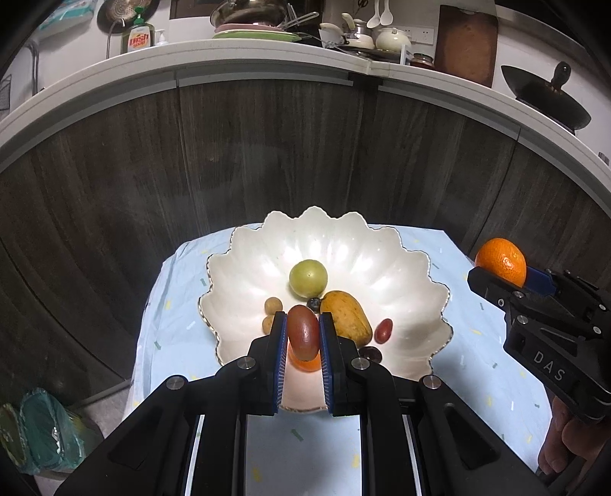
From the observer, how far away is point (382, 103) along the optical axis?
1.475 ft

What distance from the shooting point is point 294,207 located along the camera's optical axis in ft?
1.855

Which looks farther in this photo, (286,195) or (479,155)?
(286,195)

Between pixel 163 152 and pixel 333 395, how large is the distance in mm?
388

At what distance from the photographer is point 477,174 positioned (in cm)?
35.4

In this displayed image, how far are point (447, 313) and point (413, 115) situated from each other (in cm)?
41.4

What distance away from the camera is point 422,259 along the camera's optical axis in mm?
288

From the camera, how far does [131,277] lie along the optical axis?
1.215 feet

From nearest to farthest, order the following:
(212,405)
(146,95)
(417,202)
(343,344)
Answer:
(212,405), (343,344), (146,95), (417,202)

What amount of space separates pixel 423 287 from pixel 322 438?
0.215 meters

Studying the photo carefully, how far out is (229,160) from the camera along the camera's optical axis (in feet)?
1.261

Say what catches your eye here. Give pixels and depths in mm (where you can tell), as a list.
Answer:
- dark red oblong fruit [303, 336]: 107 mm
- white scalloped bowl [401, 267]: 310 mm
- wok [546, 99]
- teal bag [41, 431]
- large orange [500, 261]: 115 mm
- red grape [383, 330]: 256 mm

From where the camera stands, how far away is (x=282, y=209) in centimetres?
54.6

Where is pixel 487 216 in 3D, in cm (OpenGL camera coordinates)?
(38.3, 8.8, -37.1)

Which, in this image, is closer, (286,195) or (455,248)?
(455,248)

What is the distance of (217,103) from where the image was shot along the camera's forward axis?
0.304 meters

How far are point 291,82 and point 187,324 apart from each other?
444 millimetres

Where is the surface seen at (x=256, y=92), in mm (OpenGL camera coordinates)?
(-81, 292, -331)
